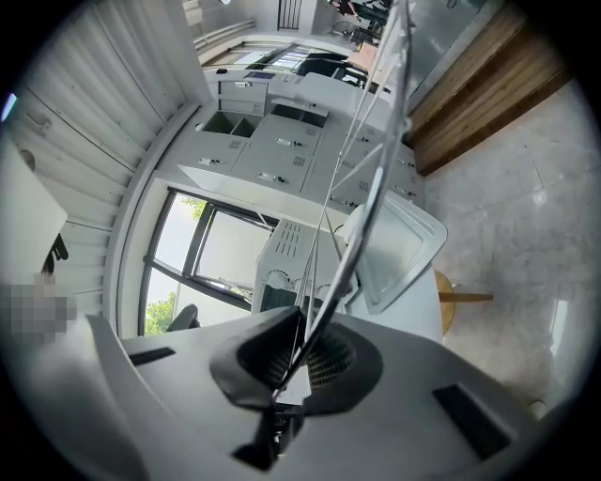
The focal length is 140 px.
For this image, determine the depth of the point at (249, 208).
approximately 132.8 cm
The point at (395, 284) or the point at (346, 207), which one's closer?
the point at (395, 284)
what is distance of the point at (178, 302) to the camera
approximately 125.3 cm
